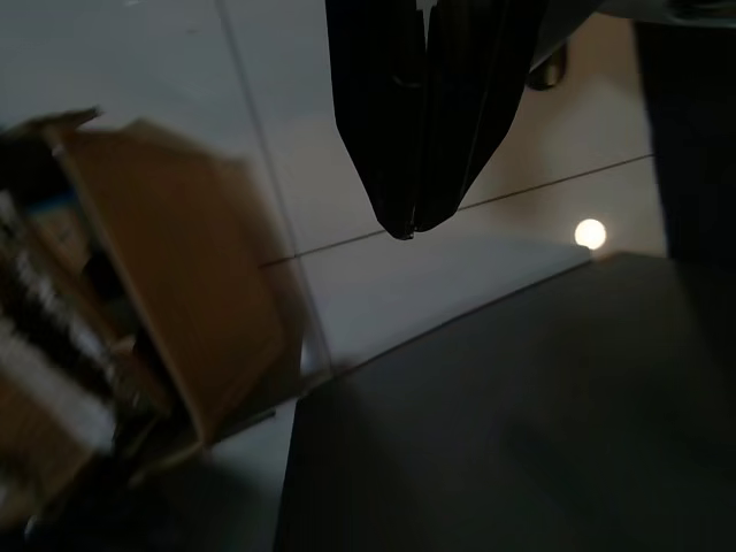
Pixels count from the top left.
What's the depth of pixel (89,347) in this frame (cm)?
~24.8 centimetres.
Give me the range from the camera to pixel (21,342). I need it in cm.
~23.5 centimetres.
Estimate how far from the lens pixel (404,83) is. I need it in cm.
~7.0 centimetres.
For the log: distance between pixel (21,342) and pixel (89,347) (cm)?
~3.1 centimetres.
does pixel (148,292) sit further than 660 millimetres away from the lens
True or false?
False.
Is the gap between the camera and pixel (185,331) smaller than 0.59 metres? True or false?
True.
